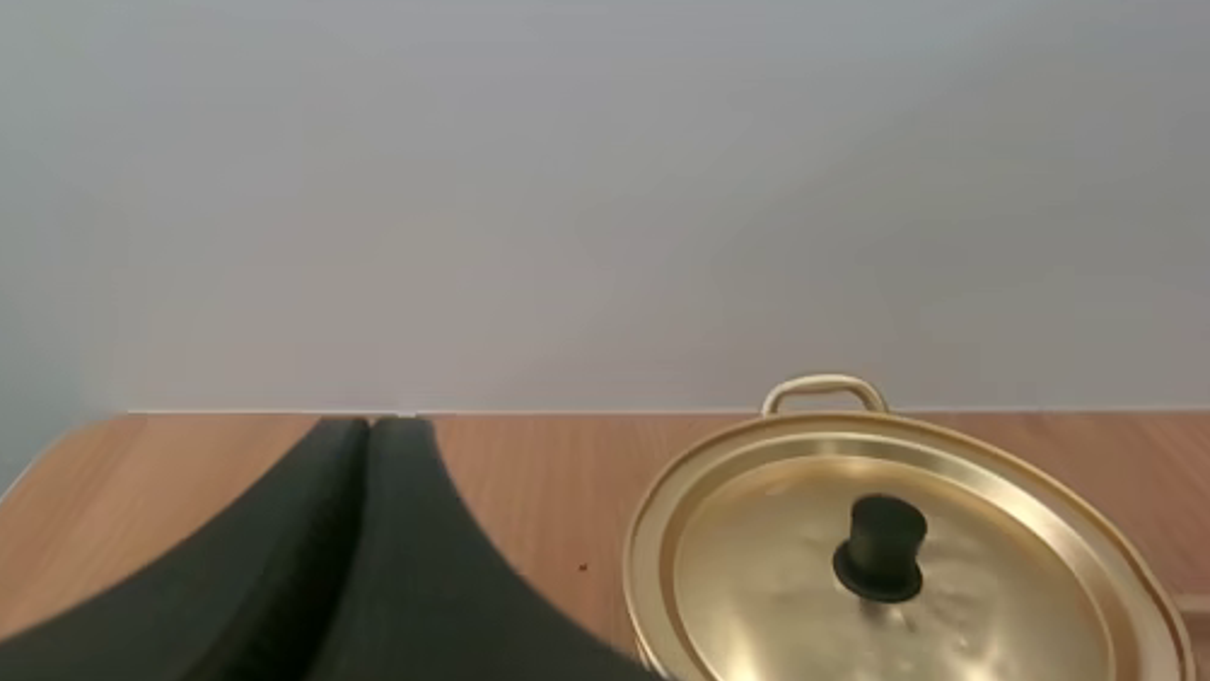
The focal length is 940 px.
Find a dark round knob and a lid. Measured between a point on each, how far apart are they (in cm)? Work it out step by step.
Dark round knob: pixel (873, 563), depth ~ 30.9 cm
Lid: pixel (894, 614), depth ~ 30.6 cm
Offset in the image plane ~ 1.6 cm
Depth offset = 30.9 - 30.6 = 0.3 cm
Total distance = sqrt(offset in the image plane**2 + depth offset**2) = sqrt(1.6**2 + 0.3**2) = 1.6 cm
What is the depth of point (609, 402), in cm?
54.6
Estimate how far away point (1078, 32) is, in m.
0.415
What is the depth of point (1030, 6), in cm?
41.4
